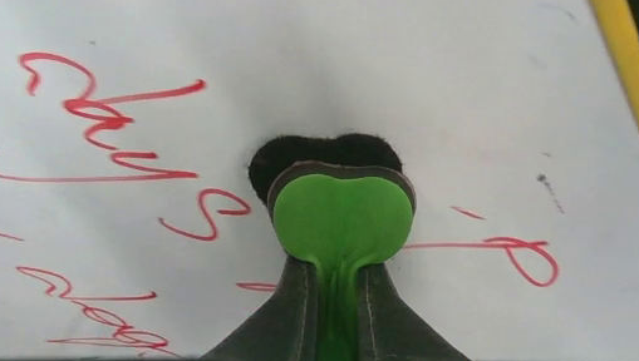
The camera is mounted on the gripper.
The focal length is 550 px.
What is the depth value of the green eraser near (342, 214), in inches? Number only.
4.9

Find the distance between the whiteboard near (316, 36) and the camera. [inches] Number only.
5.0

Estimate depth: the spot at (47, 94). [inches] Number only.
5.8

